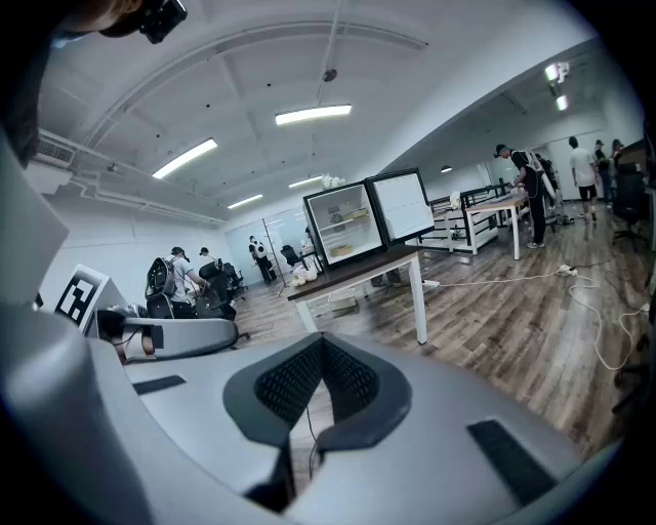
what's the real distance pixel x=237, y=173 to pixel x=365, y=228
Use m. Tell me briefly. I'd say 4.52 m.
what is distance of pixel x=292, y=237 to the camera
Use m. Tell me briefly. The depth is 5.07 m.
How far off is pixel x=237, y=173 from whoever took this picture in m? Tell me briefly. Around 3.81 m.
